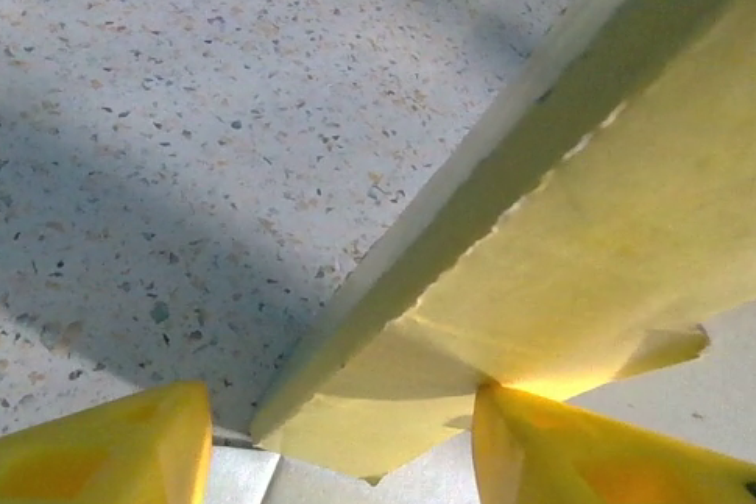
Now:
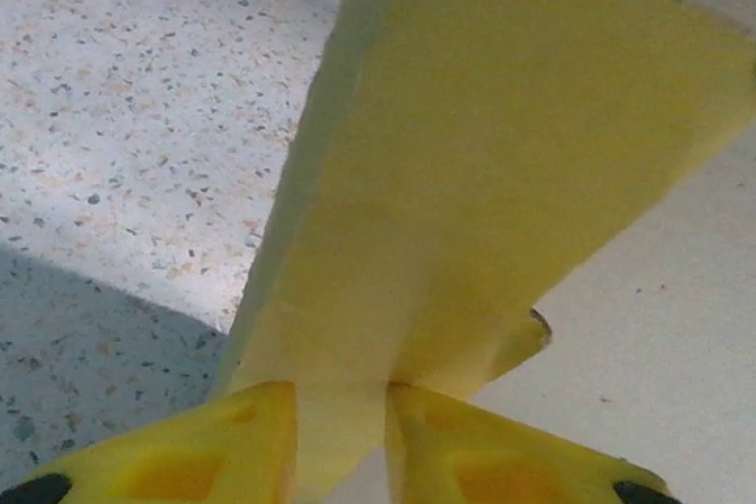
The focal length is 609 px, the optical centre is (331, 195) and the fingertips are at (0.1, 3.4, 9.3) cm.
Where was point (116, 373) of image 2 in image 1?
[243, 283]
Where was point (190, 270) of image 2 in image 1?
[316, 206]
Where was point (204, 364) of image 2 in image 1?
[321, 293]
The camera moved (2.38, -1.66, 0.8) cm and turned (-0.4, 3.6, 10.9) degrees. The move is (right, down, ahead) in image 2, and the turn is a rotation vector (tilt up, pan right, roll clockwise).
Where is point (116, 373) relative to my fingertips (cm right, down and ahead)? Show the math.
Match in image 1: (243, 283)
Lens distortion: small
Corrected for the turn = (243, 283) rotated by (0.4, -3.6, -10.9) degrees = (222, 298)
Disparity in x = 222 − 116 = 106 px
Pixels from centre = 222 − 331 = -109 px
Depth = (focal length × move right − pixels from centre × move ahead) / disparity = (609 × 2.38 − (-109) × 0.8) / 106 = (1449.42 − (-87.2)) / 106 = 1536.62 / 106 = 14.5 cm
Right of the camera = (x − centre x) × depth / focal length = (116 − 331) × 14.5 / 609 = -5.1 cm
Down from the camera = (y − centre y) × depth / focal length = (373 − 195) × 14.5 / 609 = 4.2 cm
From the fingertips = (right, down, depth) − fingertips = (-5.1, 4.2, 14.5) − (0.1, 3.4, 9.3) = (-5.2, 0.8, 5.2) cm
Is that point where the fingertips would close? no
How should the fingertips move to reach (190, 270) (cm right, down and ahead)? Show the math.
Match in image 1: (316, 206)
Lens distortion: small
Corrected for the turn = (316, 206) rotated by (0.4, -3.6, -10.9) degrees = (280, 208)
Disparity in x = 280 − 190 = 90 px
Pixels from centre = 280 − 331 = -51 px
Depth = (focal length × move right − pixels from centre × move ahead) / disparity = (609 × 2.38 − (-51) × 0.8) / 90 = (1449.42 − (-40.8)) / 90 = 1490.22 / 90 = 16.6 cm
Right of the camera = (x − centre x) × depth / focal length = (190 − 331) × 16.6 / 609 = -3.8 cm
Down from the camera = (y − centre y) × depth / focal length = (270 − 195) × 16.6 / 609 = 2.0 cm
From the fingertips = (right, down, depth) − fingertips = (-3.8, 2.0, 16.6) − (0.1, 3.4, 9.3) = (-3.9, -1.4, 7.3) cm
Is that point where the fingertips would close? no
